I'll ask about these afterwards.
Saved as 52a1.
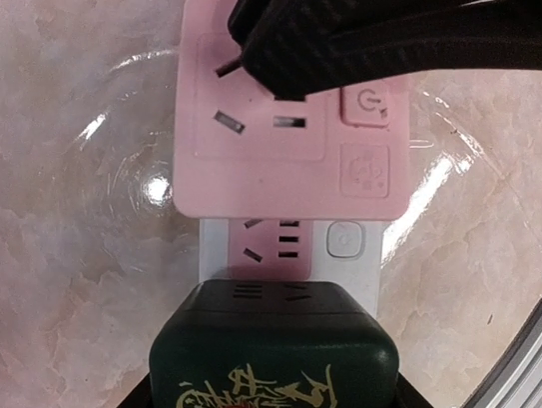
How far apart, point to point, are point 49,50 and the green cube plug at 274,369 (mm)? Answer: 193
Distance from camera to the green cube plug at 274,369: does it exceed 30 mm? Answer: yes
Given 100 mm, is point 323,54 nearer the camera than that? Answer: yes
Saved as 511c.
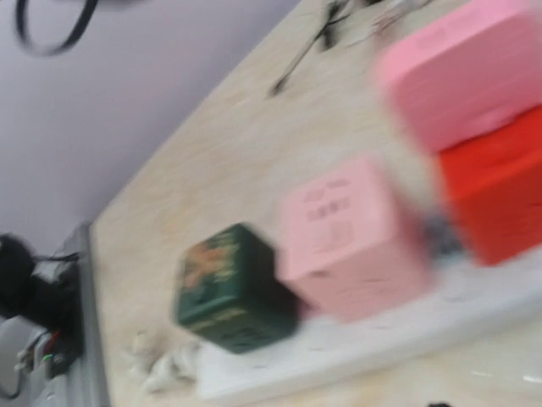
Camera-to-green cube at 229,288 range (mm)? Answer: 227
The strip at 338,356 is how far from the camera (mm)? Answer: 233
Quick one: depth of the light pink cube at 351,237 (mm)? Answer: 193
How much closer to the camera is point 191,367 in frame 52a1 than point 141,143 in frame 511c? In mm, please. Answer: 646
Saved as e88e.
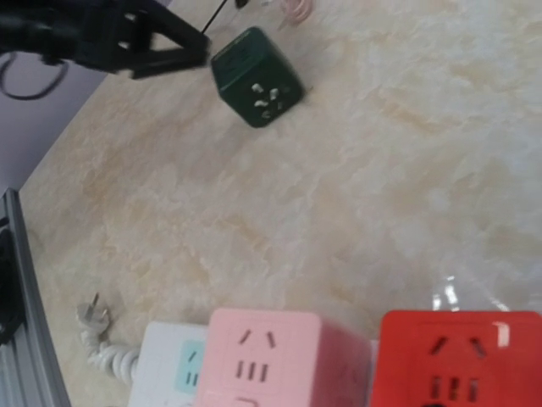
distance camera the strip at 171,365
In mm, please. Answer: 278
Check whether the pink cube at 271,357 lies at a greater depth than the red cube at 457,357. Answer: yes
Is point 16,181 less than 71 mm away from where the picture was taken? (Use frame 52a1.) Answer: no
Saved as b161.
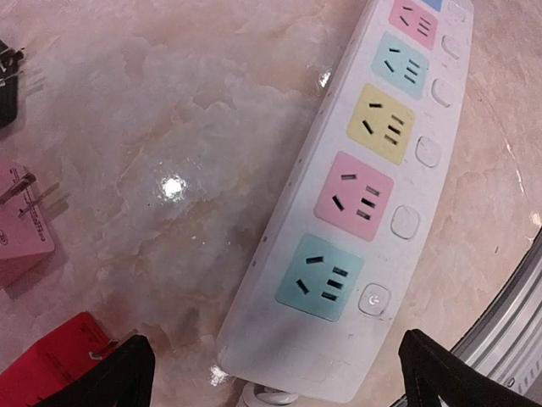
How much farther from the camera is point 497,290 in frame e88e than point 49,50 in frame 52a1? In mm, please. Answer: 59
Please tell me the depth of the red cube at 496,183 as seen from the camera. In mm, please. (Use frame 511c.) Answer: 156
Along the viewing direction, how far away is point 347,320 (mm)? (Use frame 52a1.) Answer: 76
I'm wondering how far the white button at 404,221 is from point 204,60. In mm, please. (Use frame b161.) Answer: 144
